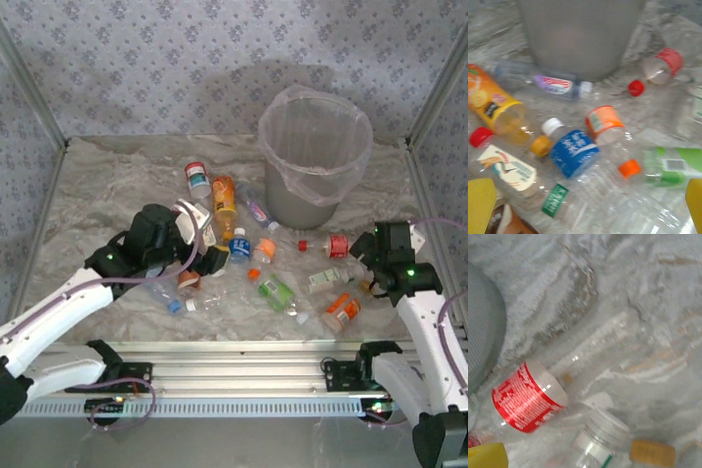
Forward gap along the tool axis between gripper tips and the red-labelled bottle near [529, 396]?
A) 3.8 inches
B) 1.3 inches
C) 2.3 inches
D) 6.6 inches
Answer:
A
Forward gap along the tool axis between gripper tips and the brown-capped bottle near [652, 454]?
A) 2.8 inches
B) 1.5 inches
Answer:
A
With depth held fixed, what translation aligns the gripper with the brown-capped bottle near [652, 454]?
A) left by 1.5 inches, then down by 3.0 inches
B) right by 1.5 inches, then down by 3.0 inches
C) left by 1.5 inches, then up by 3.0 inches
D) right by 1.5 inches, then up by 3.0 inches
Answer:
B
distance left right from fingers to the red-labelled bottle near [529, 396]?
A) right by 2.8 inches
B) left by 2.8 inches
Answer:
B
